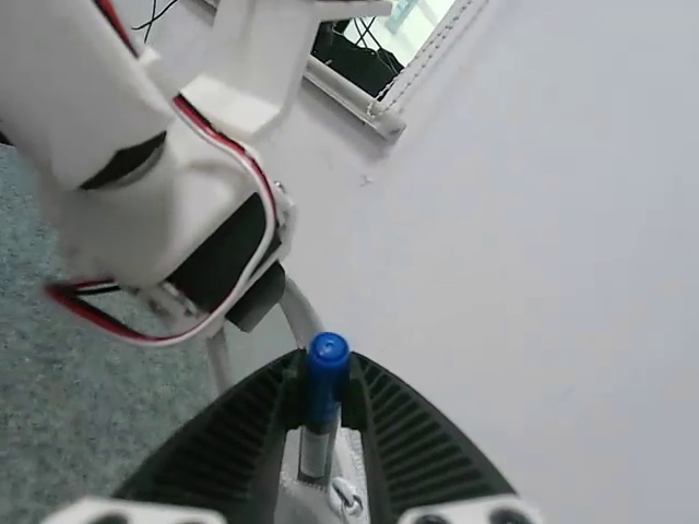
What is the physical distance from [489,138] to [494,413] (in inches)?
11.69

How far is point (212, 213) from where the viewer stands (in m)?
0.158

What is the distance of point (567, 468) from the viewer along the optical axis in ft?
1.412

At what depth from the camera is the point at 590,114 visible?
497mm

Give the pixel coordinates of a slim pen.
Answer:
(319,437)

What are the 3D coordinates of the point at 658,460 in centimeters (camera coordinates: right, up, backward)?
(24.0, -15.8, -39.5)

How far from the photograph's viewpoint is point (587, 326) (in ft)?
1.473

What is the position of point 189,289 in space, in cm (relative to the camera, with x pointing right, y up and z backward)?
(-5.9, -0.9, -17.1)

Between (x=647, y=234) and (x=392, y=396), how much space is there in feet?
1.379

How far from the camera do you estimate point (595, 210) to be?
47.1 centimetres

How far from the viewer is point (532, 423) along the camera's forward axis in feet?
1.492

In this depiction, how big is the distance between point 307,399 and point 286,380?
1.5cm

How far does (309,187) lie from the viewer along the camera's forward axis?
69.9 cm

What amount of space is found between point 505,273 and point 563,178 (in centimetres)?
11.1

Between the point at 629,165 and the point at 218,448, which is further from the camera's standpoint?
the point at 629,165

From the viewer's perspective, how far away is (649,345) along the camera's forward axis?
1.364 ft

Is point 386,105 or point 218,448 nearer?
point 218,448

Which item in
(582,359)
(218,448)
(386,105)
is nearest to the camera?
(218,448)
